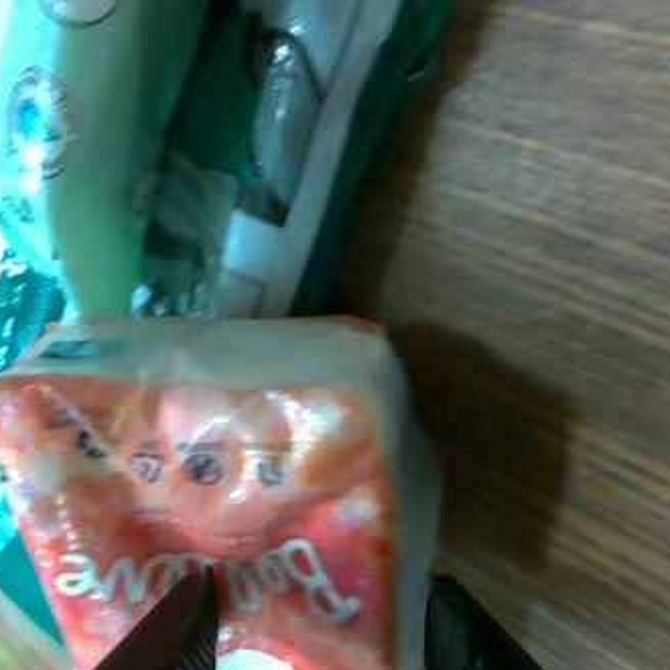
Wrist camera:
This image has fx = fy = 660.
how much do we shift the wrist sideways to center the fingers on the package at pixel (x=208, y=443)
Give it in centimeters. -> 1.4 cm to the left
